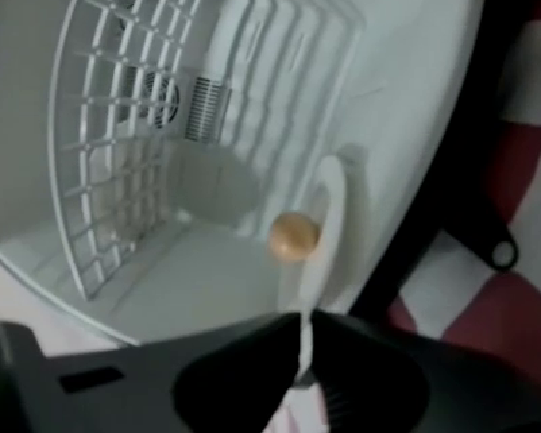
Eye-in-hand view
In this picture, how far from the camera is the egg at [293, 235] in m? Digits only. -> 0.146
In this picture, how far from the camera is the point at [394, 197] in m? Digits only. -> 0.087
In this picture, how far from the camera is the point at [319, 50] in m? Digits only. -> 0.212
